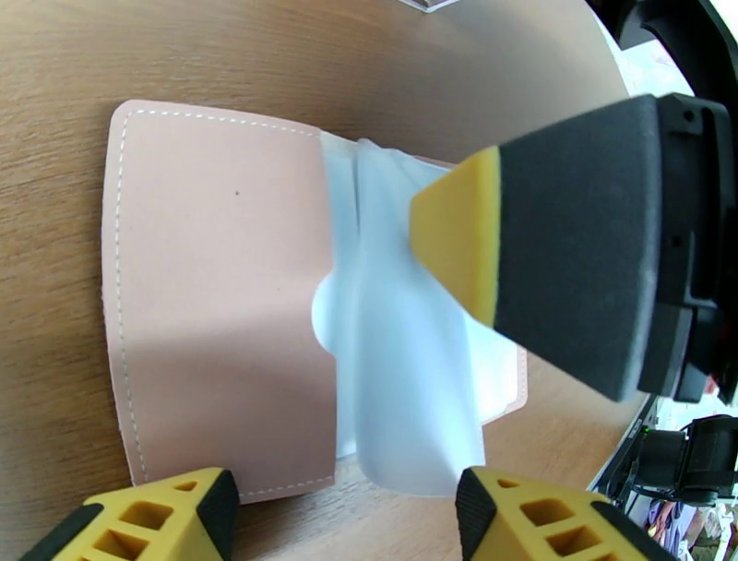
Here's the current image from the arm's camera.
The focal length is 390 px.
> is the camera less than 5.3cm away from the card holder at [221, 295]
no
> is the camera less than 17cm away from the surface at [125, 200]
yes
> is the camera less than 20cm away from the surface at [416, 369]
yes
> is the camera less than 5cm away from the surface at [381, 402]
no
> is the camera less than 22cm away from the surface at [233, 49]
yes
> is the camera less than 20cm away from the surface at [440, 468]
yes
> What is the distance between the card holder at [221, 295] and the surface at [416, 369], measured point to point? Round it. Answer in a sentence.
I'd say 6cm.
